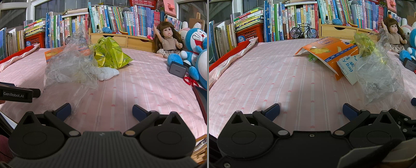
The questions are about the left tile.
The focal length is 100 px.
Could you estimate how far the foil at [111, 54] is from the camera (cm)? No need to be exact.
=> Roughly 29 cm.
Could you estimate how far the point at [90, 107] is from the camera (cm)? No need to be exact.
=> Roughly 16 cm.
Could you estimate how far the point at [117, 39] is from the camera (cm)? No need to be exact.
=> Roughly 59 cm.
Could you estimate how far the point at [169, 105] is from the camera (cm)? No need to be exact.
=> Roughly 16 cm.
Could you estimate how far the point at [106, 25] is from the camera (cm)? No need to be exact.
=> Roughly 60 cm.
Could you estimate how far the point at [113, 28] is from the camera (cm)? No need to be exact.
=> Roughly 61 cm.
